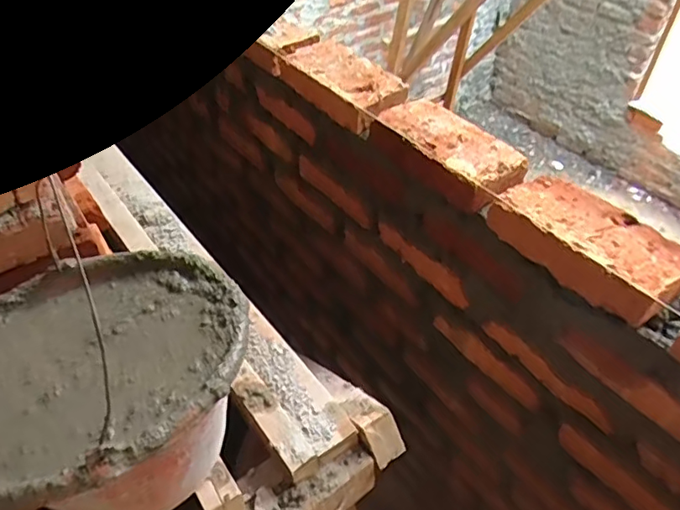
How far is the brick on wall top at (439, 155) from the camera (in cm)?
71.2
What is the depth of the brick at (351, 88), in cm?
83.3
